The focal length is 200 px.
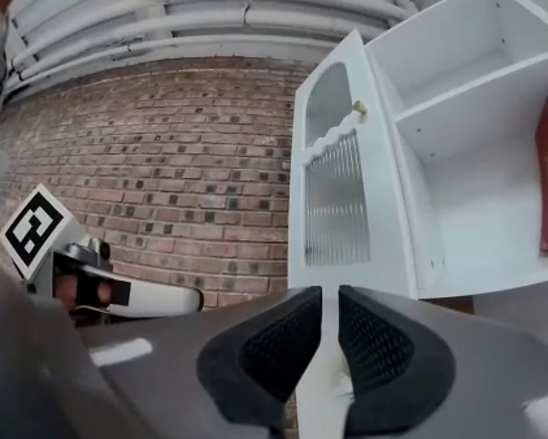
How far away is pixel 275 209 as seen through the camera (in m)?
0.763

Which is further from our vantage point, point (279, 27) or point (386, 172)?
point (279, 27)

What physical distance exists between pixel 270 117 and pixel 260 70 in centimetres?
40.5

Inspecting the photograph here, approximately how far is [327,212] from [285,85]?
35.94 inches

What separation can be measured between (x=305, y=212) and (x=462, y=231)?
0.389m

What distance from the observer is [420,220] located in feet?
0.851

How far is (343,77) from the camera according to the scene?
0.403 m

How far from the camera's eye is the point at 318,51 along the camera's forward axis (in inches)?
36.85

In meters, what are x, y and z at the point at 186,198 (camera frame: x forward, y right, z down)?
(0.795, -0.354, -0.078)

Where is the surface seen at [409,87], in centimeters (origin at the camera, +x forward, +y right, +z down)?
(46.3, 44.1, -44.6)

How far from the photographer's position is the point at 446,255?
35.9cm

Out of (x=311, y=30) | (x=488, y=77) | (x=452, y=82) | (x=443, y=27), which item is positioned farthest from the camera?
(x=311, y=30)

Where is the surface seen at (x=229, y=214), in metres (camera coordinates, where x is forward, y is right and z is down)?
(0.768, -0.170, -0.016)

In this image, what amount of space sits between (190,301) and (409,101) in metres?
0.765

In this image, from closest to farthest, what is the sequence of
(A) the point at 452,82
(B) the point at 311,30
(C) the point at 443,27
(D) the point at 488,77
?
(D) the point at 488,77 → (C) the point at 443,27 → (A) the point at 452,82 → (B) the point at 311,30

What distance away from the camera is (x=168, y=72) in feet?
3.381

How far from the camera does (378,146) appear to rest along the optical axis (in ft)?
0.958

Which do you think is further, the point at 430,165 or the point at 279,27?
the point at 279,27

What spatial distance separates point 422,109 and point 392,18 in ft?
3.250

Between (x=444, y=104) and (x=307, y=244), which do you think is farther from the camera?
(x=307, y=244)

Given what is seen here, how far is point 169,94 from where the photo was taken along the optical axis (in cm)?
96.8

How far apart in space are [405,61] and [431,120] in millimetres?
321

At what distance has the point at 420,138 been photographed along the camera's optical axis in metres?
0.319
